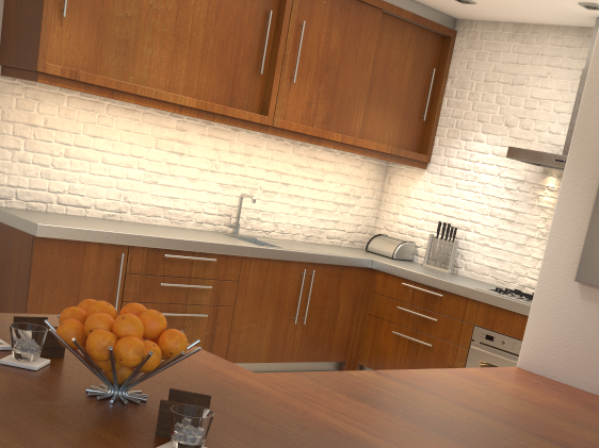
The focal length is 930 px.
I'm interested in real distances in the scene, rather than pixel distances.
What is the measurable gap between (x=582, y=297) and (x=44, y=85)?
3.72 metres

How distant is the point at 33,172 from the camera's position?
600cm

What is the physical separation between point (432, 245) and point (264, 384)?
4.96 meters

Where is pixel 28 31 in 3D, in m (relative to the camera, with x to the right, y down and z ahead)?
(-1.45, -1.01, 5.53)

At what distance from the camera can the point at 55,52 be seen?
5.53m

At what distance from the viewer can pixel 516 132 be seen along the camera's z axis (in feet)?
23.3

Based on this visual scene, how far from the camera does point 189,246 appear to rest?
6061 millimetres

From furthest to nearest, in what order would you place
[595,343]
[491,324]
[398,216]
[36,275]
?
[398,216], [491,324], [36,275], [595,343]

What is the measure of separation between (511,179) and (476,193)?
0.32 metres

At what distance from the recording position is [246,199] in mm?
7105

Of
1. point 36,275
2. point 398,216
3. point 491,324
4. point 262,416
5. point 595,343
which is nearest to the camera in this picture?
point 262,416

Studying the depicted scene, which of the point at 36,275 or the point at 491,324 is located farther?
the point at 491,324

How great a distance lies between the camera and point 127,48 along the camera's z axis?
229 inches

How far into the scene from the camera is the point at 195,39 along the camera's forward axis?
6.15 m

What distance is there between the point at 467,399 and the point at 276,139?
4493 mm

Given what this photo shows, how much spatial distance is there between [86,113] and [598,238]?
12.2 ft

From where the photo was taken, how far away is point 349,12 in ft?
22.6

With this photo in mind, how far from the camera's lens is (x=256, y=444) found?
2067mm

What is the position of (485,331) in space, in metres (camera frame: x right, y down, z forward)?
(1.29, 0.73, 6.37)

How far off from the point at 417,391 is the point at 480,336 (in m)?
3.61

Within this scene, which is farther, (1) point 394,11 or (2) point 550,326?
(1) point 394,11

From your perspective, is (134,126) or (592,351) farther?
(134,126)

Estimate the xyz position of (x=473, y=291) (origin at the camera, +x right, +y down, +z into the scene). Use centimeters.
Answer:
(121, 45, 647)
